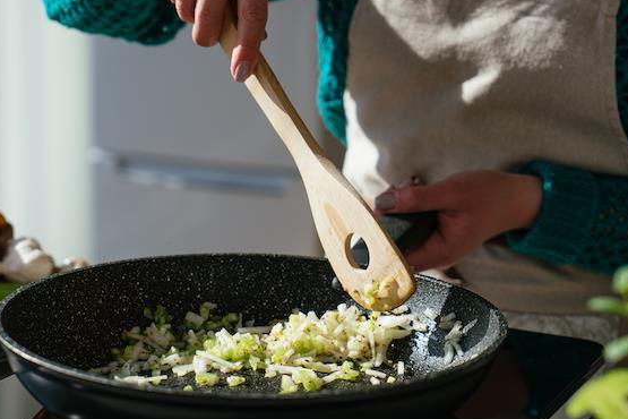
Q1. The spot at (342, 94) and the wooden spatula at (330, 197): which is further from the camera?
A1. the spot at (342, 94)

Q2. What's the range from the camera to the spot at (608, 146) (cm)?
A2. approximately 109 cm

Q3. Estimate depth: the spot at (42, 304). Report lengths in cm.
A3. approximately 86 cm

